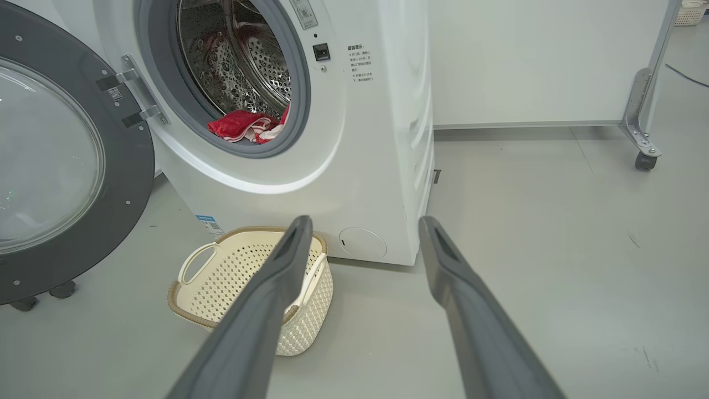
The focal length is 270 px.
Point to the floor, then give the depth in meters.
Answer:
[554, 250], 0.567 meters

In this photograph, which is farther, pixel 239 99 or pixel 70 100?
pixel 239 99

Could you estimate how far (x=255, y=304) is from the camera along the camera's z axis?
0.064 meters

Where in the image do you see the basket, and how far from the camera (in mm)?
[310,327], 467 mm

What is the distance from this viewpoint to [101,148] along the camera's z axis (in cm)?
44.7

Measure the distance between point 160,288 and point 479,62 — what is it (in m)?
1.098

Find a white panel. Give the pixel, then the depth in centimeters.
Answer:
(526,55), 74.8 centimeters

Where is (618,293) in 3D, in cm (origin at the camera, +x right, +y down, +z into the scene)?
(47.5, 17.3, 46.6)

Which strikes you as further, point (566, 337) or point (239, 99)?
point (239, 99)

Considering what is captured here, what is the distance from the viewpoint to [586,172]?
28.97 inches

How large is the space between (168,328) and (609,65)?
128.1 centimetres

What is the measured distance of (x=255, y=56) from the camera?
0.600 metres

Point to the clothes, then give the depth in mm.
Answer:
[246,127], 564 mm

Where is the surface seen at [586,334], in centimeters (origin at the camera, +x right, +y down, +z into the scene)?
(38.0, 22.5, 42.7)

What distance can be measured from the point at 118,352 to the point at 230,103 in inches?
23.50

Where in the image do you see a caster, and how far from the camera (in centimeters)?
(642, 161), 68.4 centimeters

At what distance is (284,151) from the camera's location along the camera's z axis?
19.69 inches

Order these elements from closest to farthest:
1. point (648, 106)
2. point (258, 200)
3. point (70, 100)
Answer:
point (70, 100), point (258, 200), point (648, 106)

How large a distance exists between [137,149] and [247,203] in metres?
0.222

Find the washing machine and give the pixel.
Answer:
(360,167)

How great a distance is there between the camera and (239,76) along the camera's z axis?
593 mm

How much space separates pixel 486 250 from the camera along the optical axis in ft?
1.968

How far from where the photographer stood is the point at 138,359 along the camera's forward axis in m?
0.549
